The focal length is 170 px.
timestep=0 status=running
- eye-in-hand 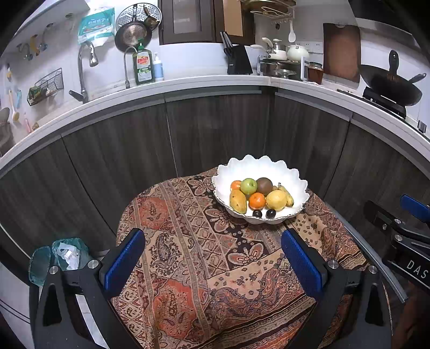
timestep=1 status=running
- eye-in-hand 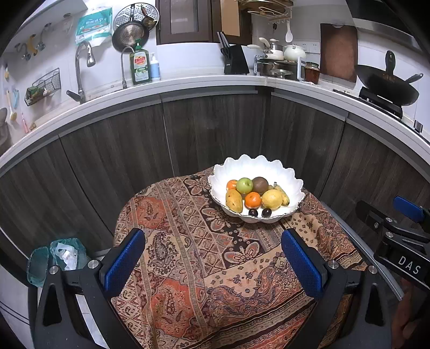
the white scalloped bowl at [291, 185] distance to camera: 47.6 cm
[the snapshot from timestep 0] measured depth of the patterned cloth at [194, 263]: 33.6 cm
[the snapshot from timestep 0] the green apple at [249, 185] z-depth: 44.7 cm
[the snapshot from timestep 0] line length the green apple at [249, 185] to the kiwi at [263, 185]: 5.3 cm
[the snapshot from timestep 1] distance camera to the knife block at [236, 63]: 89.1 cm
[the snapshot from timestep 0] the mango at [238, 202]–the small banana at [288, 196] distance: 15.3 cm
